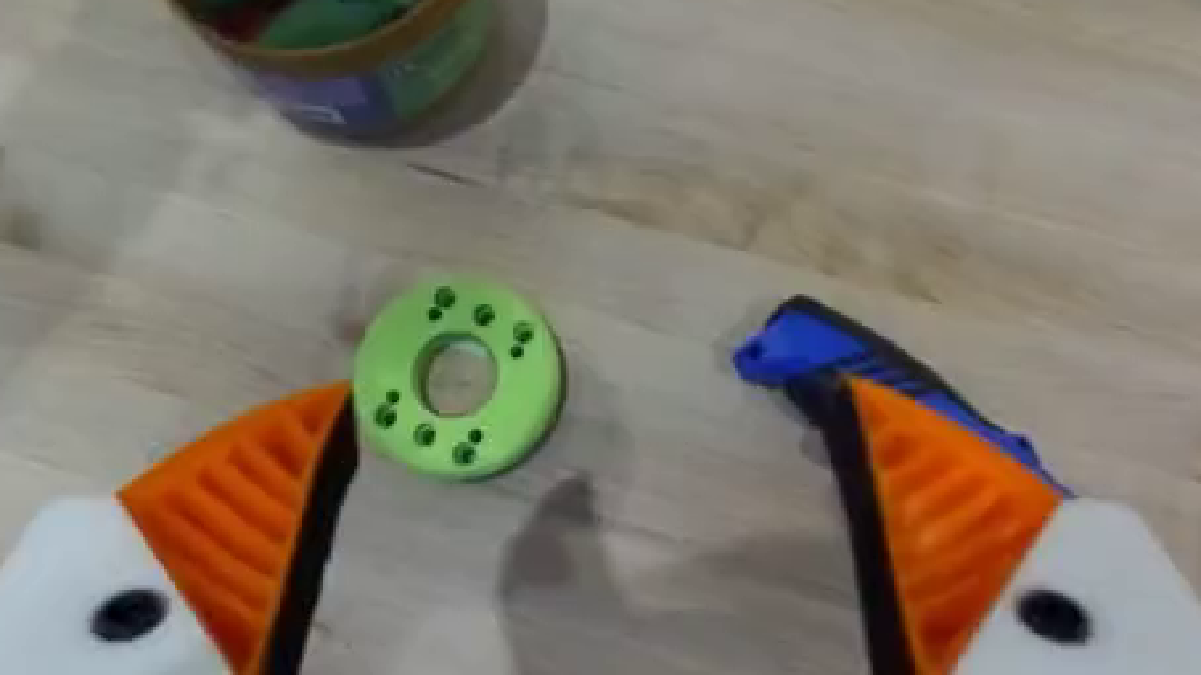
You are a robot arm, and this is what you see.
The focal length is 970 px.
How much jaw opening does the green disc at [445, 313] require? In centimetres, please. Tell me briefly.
Measured across, the green disc at [445, 313] comes to 9.0 cm.
